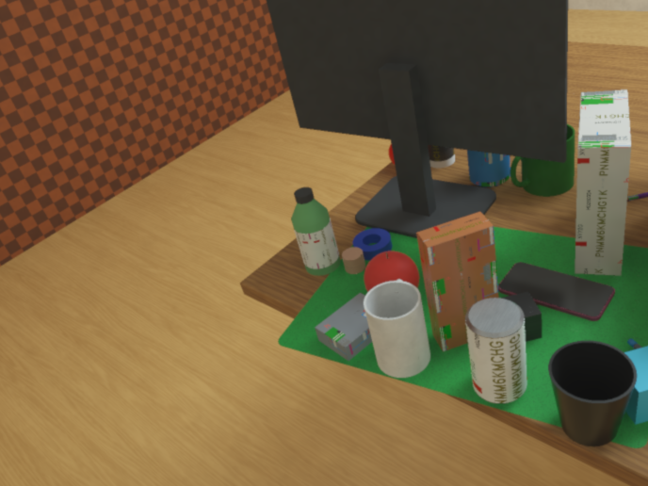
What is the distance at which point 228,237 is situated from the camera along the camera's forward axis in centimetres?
261.9

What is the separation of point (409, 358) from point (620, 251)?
0.339 metres

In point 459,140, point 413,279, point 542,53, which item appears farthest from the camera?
point 459,140

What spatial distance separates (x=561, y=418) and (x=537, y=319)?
15.1 cm

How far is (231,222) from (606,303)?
2037 mm

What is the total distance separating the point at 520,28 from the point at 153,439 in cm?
152.7

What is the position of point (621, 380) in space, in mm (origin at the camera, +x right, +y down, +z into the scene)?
(327, 151, 679)

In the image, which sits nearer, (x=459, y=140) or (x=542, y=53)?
(x=542, y=53)

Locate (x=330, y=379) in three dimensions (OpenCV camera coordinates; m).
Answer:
(0.019, 0.409, 1.864)

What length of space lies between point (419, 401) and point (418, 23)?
112.5 centimetres

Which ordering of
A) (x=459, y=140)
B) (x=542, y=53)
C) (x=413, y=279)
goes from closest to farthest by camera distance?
1. (x=542, y=53)
2. (x=413, y=279)
3. (x=459, y=140)

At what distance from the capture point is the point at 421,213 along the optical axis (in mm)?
1099

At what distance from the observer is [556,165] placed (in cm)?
104.3

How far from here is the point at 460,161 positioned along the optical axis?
124.0 centimetres

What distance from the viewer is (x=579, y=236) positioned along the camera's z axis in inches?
34.32

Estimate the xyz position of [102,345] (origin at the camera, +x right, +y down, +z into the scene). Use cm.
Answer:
(-79.2, 36.5, 222.9)

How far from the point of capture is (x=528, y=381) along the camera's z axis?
777 mm

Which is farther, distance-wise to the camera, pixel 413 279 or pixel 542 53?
pixel 413 279

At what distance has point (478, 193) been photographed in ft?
3.664

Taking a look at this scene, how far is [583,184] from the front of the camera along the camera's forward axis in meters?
0.820

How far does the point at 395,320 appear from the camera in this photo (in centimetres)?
76.6

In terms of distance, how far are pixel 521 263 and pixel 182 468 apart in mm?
1197
